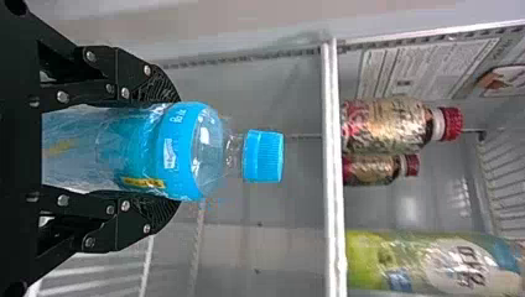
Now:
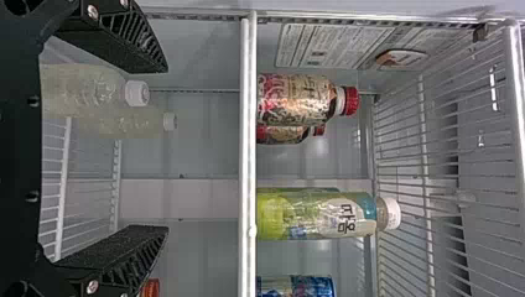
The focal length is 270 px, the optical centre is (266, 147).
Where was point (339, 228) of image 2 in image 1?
[460, 279]
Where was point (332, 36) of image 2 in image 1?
[419, 60]
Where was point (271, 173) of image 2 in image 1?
[359, 225]
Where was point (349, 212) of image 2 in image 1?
[472, 258]
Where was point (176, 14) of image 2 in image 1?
[259, 54]
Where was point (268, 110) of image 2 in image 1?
[352, 135]
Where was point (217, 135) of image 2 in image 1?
[296, 181]
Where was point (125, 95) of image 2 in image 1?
hidden
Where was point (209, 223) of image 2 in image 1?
[288, 278]
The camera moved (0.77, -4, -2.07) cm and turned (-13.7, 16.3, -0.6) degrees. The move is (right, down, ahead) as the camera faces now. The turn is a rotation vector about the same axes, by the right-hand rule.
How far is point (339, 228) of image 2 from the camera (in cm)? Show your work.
Same point in image 1: (460, 279)
Lens distortion: small
Corrected for the turn = (460, 279) rotated by (13.7, -16.3, 0.6) degrees = (351, 195)
Parallax in y = 195 - 228 = -33 px
Pixels from centre = 195 - 147 = 48 px
Depth = (focal length * move down - pixels from centre * move ahead) / parallax = (270 * (-4) - 48 * (-2.07)) / (-33) = (-1080 - (-99.36)) / (-33) = -980.64 / (-33) = 29.7 cm
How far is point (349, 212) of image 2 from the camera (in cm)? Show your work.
Same point in image 1: (472, 258)
Lens distortion: small
Corrected for the turn = (472, 258) rotated by (13.7, -16.3, 0.6) degrees = (361, 179)
Parallax in y = 179 - 212 = -33 px
Pixels from centre = 179 - 147 = 32 px
Depth = (focal length * move down - pixels from centre * move ahead) / parallax = (270 * (-4) - 32 * (-2.07)) / (-33) = (-1080 - (-66.24)) / (-33) = -1013.76 / (-33) = 30.7 cm
